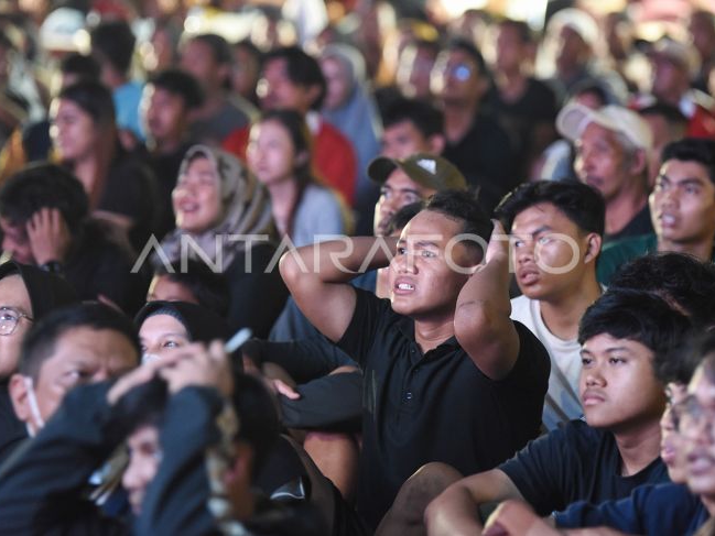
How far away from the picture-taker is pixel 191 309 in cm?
787

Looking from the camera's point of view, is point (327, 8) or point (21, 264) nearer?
point (21, 264)

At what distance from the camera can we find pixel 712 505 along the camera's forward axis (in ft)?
18.3

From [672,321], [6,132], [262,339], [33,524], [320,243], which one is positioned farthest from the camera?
[6,132]

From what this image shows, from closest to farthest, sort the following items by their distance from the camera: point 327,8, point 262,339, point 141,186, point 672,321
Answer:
point 672,321
point 262,339
point 141,186
point 327,8

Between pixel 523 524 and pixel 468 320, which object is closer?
pixel 523 524

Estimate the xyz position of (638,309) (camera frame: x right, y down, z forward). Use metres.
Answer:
(0.68, 0.10, 6.93)

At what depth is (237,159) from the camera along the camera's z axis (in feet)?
39.8

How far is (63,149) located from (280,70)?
2758mm

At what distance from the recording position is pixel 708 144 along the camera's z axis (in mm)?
10861

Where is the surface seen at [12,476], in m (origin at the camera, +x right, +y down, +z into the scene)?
(-0.66, 0.40, 5.52)

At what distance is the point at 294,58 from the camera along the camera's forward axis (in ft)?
54.0

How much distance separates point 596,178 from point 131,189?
225 centimetres

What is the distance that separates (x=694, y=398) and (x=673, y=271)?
2491mm

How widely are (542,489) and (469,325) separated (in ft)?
1.85

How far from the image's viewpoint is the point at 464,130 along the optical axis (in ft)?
55.0

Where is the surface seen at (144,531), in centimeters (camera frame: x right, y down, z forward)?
(-39, 48, 522)

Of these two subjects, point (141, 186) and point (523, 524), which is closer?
point (523, 524)

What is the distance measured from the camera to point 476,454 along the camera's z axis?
25.5 ft

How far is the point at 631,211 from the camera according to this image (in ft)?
41.0

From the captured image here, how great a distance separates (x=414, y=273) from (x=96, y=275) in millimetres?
3322

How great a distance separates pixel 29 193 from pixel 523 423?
154 inches

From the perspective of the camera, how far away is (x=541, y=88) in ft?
62.5
